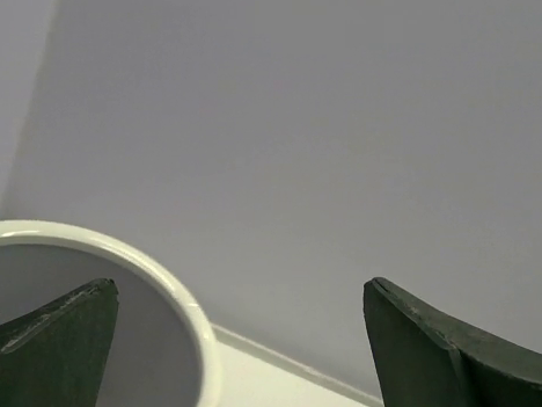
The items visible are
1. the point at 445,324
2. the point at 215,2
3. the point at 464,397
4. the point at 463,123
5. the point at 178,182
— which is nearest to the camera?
the point at 464,397

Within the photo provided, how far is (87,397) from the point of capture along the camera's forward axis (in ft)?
0.39

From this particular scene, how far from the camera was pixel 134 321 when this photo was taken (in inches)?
17.26

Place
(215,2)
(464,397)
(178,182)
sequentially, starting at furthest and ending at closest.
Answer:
(178,182)
(215,2)
(464,397)

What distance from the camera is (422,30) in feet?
1.88

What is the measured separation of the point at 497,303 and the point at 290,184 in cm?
41.5

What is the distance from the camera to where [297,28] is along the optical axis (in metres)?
0.58

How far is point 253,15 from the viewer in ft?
1.87

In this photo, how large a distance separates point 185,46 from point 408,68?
0.29 m

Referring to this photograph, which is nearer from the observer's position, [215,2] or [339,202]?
[215,2]

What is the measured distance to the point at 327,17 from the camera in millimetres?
569

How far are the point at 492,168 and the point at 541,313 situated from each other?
303 millimetres

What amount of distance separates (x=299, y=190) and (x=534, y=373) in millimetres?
620

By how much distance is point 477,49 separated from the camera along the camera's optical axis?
0.58 metres

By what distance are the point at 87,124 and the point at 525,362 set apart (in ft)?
2.20

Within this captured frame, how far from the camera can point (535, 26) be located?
1.850 ft

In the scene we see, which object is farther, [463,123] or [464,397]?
[463,123]

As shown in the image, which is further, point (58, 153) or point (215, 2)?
point (58, 153)

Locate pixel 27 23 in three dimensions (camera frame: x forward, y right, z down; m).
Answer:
(0.519, -0.278, -0.204)

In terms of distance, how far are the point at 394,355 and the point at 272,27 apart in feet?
1.74

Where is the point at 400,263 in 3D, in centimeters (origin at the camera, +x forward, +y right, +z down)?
(74.0, 21.0, 9.9)

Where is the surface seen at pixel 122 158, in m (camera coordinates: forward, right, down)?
(0.678, -0.223, -0.067)

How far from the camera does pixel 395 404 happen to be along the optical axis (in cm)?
11.5
